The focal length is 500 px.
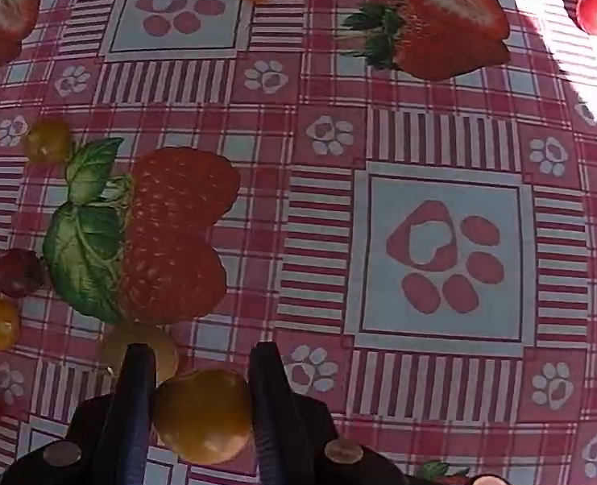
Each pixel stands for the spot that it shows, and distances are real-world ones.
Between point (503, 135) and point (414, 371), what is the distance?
0.343 ft

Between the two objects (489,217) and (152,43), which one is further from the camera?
(152,43)

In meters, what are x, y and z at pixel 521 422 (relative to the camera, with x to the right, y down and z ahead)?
(0.089, 0.068, 0.169)

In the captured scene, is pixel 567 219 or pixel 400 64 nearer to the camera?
pixel 567 219

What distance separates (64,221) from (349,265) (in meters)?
0.123

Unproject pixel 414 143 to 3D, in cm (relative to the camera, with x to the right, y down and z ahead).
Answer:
(4.9, -4.0, 20.0)

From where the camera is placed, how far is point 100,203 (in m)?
0.200

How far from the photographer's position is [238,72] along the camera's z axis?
0.700ft

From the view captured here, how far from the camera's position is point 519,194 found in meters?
0.191

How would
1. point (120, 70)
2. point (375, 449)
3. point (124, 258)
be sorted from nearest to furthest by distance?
point (375, 449) < point (124, 258) < point (120, 70)

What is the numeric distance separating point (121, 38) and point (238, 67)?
66 mm

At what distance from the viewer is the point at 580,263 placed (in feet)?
0.599

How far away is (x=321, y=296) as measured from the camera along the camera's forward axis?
186 millimetres

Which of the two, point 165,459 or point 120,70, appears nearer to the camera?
point 165,459

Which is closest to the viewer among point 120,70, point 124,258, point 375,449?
point 375,449

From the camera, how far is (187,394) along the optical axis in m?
0.109

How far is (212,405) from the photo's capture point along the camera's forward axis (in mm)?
108

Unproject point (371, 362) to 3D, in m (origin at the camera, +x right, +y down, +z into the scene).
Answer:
(0.028, 0.044, 0.179)

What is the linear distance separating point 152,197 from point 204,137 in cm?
3.4

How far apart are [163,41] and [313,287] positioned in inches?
5.46

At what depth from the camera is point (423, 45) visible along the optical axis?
0.696 ft

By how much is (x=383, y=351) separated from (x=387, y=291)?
23mm

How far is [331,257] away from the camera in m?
0.189
